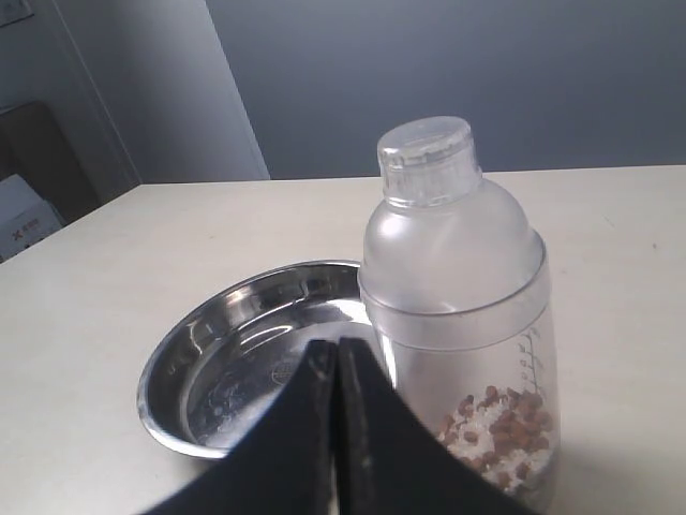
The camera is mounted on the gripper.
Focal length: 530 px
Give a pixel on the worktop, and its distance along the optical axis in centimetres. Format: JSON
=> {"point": [162, 237], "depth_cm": 65.7}
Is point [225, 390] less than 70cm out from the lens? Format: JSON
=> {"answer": true}
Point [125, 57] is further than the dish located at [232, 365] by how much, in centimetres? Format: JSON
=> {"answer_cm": 93.7}
